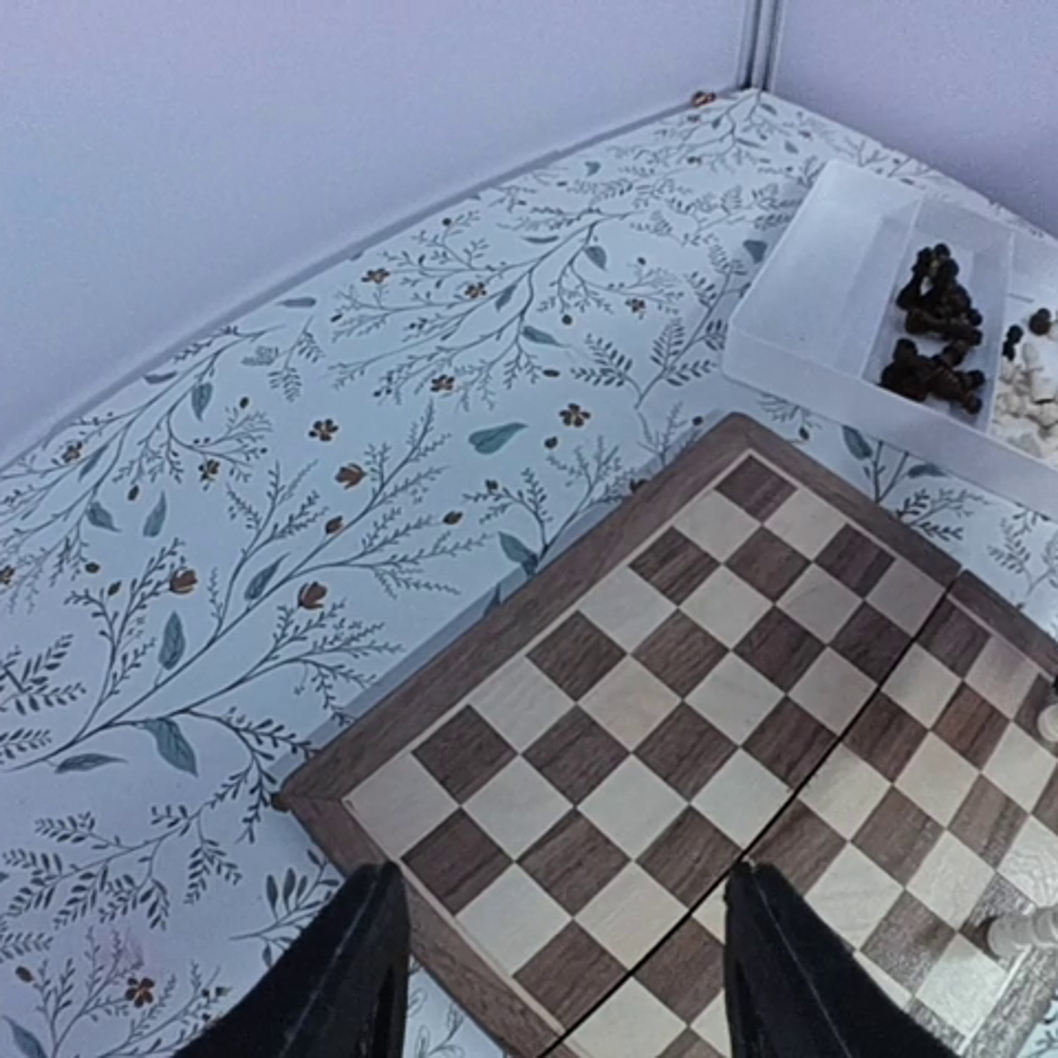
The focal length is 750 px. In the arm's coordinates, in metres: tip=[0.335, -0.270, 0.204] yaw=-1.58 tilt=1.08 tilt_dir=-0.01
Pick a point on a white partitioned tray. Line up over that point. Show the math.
White partitioned tray: at (818, 325)
Spot straight below the gripper: (562, 959)
Offset right in the picture: about 0.166 m
Offset up in the picture: about 0.363 m
Picture right, in the arm's axes = (cos(yaw), sin(yaw)) = (cos(-1.58), sin(-1.58)) = (-0.009, -1.000)
Picture up, in the arm's axes = (-sin(yaw), cos(yaw)) = (1.000, -0.009)
Move = offset right * picture right + offset up * picture up = 0.166 * (-0.009, -1.000) + 0.363 * (1.000, -0.009) = (0.362, -0.169) m
Target = tip + move = (0.335, -0.270) + (0.362, -0.169) = (0.697, -0.439) m
Length of the move = sqrt(0.362^2 + (-0.169)^2) = 0.400 m
Lined up to begin with (within 0.02 m)? 0.400 >= 0.02, so no
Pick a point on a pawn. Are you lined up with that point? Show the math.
Pawn: at (1052, 926)
Spot straight below the gripper: (562, 959)
Offset right in the picture: about 0.164 m
Offset up in the picture: about -0.010 m (as if seen from straight overhead; perspective puts the point's pixel above the landing spot)
Picture right, in the arm's axes = (cos(yaw), sin(yaw)) = (cos(-1.58), sin(-1.58)) = (-0.009, -1.000)
Picture up, in the arm's axes = (-sin(yaw), cos(yaw)) = (1.000, -0.009)
Move = offset right * picture right + offset up * picture up = 0.164 * (-0.009, -1.000) + (-0.010) * (1.000, -0.009) = (-0.011, -0.164) m
Target = tip + move = (0.335, -0.270) + (-0.011, -0.164) = (0.324, -0.434) m
Length of the move = sqrt((-0.011)^2 + (-0.164)^2) = 0.164 m
Lined up (within 0.02 m)? 0.164 >= 0.02, so no
